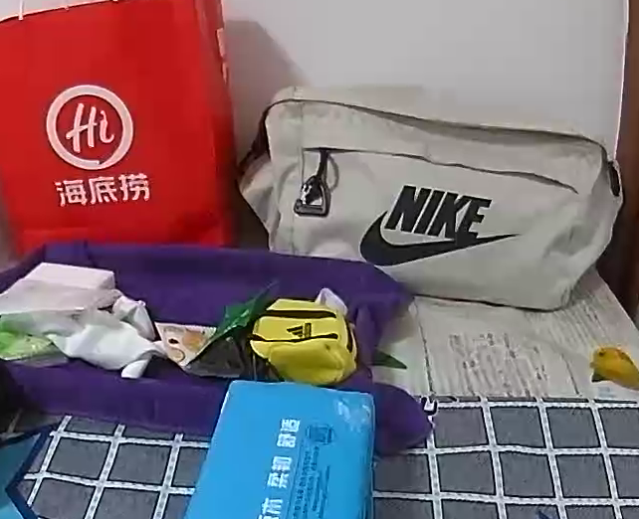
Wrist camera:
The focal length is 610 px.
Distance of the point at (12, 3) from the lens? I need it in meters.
0.587

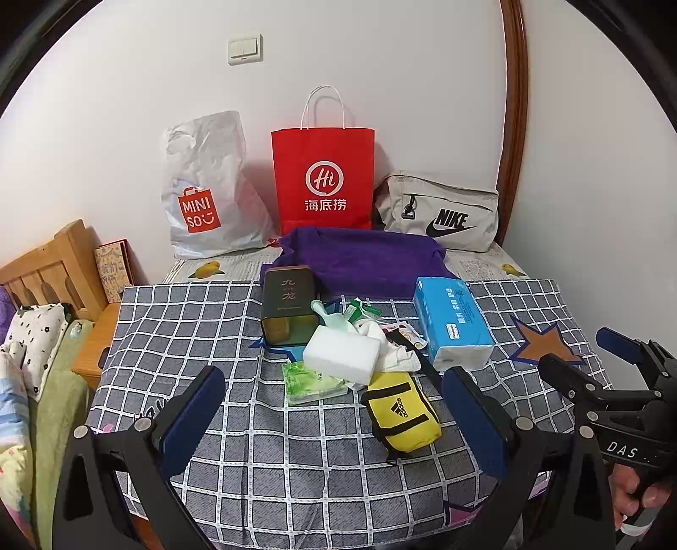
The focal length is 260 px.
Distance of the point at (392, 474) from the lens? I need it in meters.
0.227

